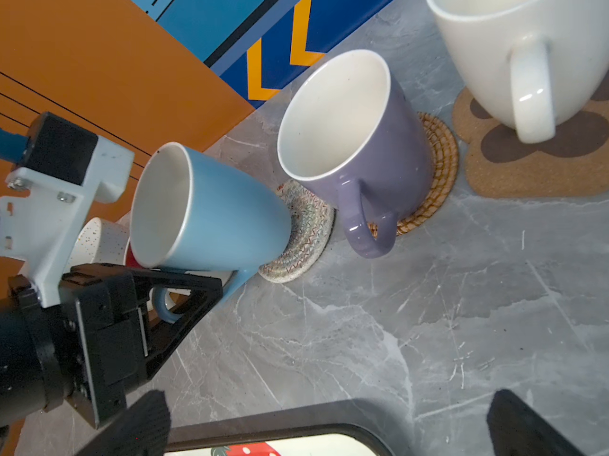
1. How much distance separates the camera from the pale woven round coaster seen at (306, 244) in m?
0.292 m
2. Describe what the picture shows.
A black and white robot gripper is at the handle of a light blue mug on a grey marbled surface, with a purple mug, a white mug and several coasters nearby.
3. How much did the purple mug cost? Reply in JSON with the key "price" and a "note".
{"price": null, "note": "The photo doesn't show what the mug cost, so I can't tell."}
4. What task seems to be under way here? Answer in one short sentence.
The gripper seems to be picking up or placing a mug by its handle.
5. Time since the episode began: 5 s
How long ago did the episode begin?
5 seconds ago
